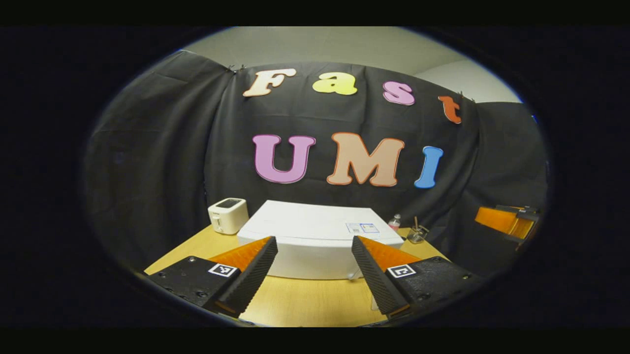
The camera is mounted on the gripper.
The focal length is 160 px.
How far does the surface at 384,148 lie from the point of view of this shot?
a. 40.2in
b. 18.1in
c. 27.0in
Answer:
c
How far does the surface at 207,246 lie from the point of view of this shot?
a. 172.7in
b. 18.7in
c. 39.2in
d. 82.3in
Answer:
b
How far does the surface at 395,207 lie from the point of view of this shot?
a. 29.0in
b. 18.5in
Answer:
a
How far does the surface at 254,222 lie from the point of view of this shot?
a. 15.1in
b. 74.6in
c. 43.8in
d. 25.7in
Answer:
a
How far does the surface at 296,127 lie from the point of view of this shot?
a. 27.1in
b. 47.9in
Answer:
a
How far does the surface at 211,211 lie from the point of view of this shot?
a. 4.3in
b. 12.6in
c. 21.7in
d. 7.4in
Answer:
c
